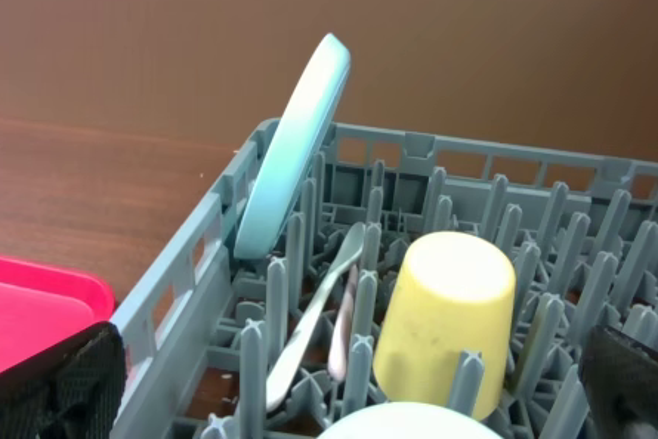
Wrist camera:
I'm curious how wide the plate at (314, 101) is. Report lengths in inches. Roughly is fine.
I'd put it at 1 in.

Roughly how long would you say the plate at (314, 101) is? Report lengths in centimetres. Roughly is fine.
Roughly 15 cm at its longest.

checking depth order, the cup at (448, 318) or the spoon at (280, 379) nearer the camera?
That's the cup.

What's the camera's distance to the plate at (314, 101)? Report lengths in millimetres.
The camera is 285 mm from the plate at (314, 101).

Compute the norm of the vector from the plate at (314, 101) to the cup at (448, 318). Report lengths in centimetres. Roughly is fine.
It comes to 14 cm.

